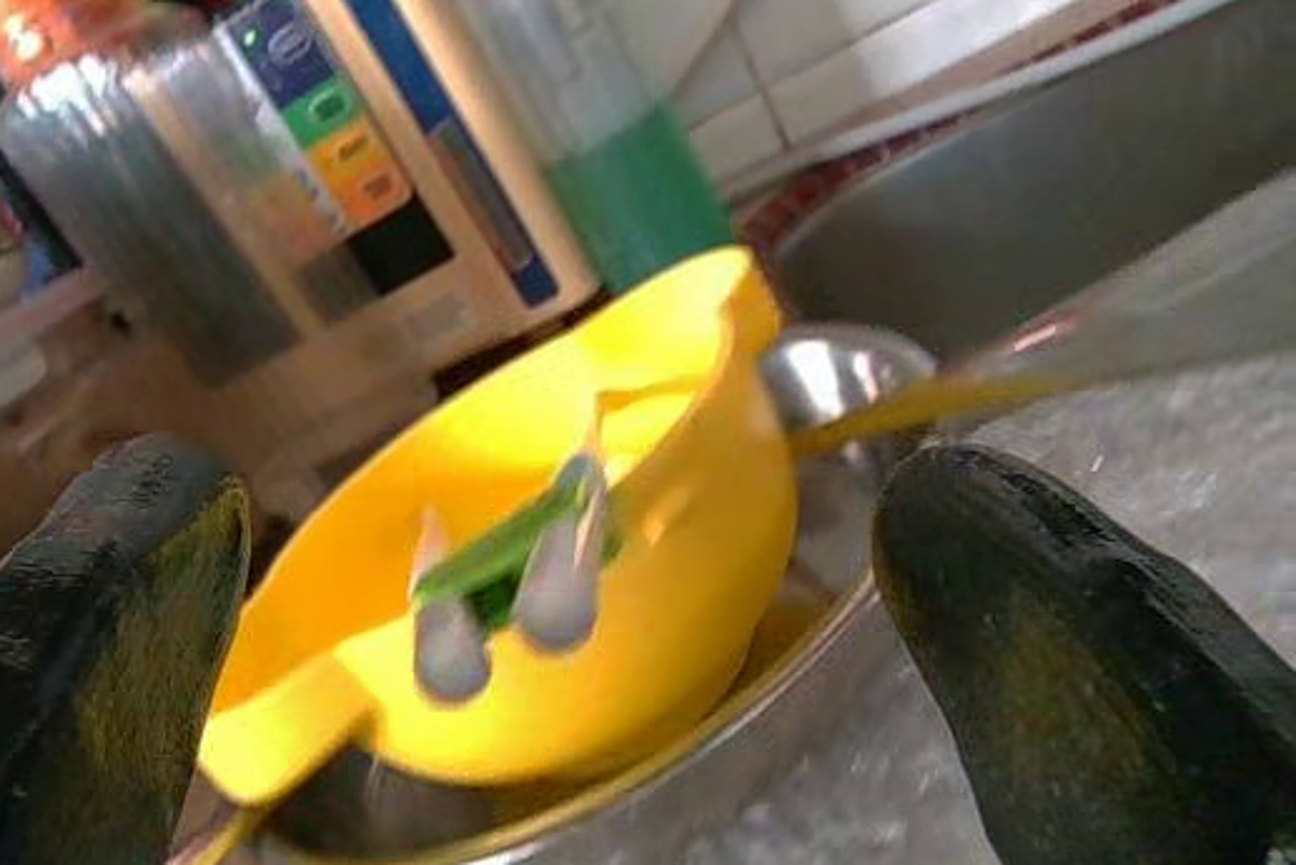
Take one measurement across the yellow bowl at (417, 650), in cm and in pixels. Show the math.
Actual span: about 11.7 cm
Edge pixels: (210, 773), (782, 436)
Span in pixels = sqrt((782 - 210)^2 + (773 - 436)^2) = 664 px
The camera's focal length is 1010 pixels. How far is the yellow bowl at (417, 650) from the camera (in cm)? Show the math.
Depth = focal length * actual span / span in pixels = 1010 * 11.7 / 664 = 17.8 cm
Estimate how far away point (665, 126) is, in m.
0.413
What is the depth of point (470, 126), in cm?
41.5
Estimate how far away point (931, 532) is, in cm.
9.3
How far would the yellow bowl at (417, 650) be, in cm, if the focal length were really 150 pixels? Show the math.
Depth = focal length * actual span / span in pixels = 150 * 11.7 / 664 = 2.6 cm
